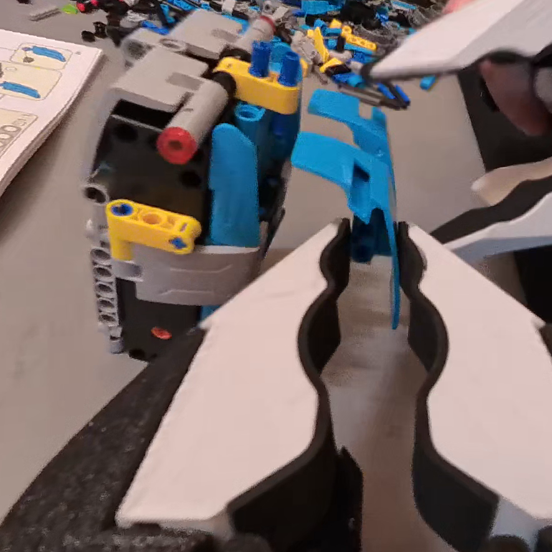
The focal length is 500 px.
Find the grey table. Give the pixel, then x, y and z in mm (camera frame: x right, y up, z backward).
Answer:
(11, 387), at (-86, -38, -195)

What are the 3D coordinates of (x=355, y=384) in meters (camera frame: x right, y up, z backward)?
(0.035, -0.046, -0.210)

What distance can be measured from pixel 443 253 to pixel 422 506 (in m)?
0.056

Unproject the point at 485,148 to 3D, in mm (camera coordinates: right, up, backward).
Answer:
(159, 97, -355)

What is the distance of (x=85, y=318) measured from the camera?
0.714 feet

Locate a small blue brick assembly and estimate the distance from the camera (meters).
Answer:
(341, 161), 0.120 meters

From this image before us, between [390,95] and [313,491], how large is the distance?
1.213 ft

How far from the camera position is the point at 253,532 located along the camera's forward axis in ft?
0.220

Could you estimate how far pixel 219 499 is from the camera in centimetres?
6.8

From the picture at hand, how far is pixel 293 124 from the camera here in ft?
0.514

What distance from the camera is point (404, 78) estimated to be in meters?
0.141

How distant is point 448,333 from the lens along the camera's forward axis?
0.290 ft

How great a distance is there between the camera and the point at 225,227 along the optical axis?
0.146 m

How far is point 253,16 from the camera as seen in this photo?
428mm
